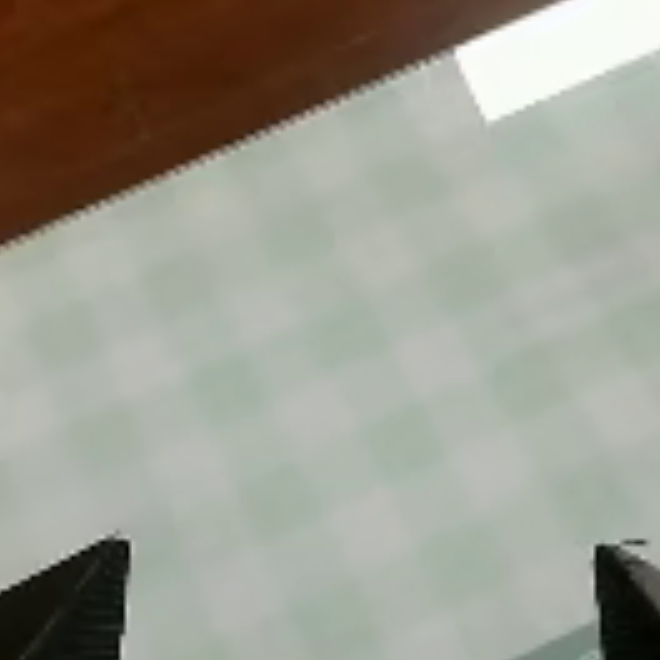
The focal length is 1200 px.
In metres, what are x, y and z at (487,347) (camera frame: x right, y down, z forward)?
(0.091, 0.010, 0.689)

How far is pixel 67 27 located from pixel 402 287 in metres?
0.27

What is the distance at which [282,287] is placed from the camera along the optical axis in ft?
2.38

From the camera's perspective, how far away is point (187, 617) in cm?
64.4

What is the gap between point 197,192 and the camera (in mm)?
765

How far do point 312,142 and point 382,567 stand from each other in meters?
0.28

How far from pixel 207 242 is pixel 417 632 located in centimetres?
27.4

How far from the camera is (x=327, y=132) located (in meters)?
0.77

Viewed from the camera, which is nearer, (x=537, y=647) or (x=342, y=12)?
(x=537, y=647)

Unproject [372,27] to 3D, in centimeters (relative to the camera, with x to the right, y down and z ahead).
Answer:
(2.8, -19.5, 78.8)

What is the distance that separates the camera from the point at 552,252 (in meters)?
0.71

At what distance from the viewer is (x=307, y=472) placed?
0.67 meters

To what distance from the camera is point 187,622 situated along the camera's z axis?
0.64 metres

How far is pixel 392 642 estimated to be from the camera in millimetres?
624

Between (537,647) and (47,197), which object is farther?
(47,197)

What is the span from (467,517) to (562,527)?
51 mm

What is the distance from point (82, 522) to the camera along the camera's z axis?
0.68m

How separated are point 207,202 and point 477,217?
169mm

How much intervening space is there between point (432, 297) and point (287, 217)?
0.351ft

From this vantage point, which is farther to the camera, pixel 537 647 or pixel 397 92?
pixel 397 92

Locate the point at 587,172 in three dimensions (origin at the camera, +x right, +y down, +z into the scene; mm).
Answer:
(156, -96, 731)
